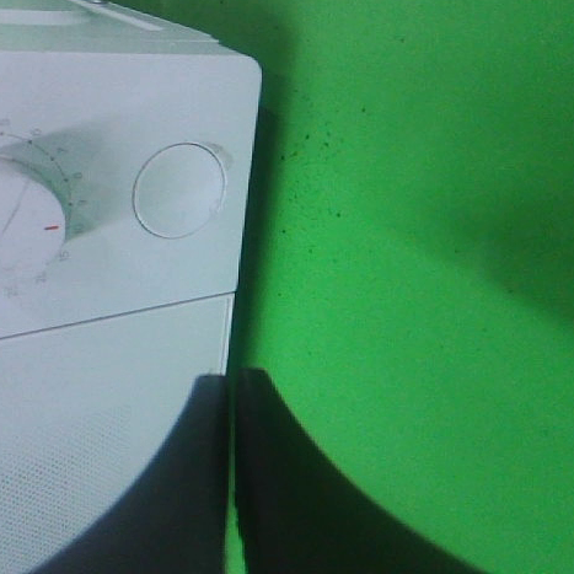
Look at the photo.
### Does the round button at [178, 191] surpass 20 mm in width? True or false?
True.

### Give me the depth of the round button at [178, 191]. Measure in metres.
Its depth is about 0.21 m.

